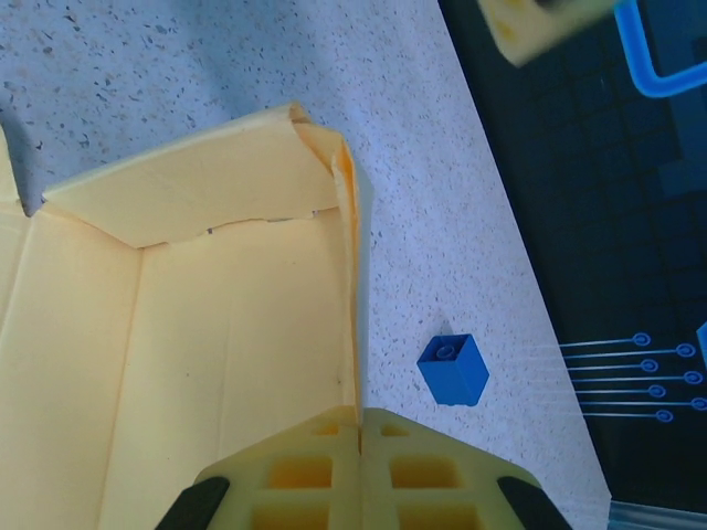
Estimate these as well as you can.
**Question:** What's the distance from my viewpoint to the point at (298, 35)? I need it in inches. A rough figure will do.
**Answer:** Roughly 11 inches

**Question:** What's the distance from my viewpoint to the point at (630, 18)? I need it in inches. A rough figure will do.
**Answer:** Roughly 16 inches

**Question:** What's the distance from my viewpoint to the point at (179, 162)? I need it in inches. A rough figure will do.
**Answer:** Roughly 5 inches

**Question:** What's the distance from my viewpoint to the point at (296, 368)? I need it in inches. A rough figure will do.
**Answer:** Roughly 5 inches

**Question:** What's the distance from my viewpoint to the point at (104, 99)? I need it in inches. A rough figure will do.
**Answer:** Roughly 7 inches

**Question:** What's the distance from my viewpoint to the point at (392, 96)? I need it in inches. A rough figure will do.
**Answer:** Roughly 14 inches

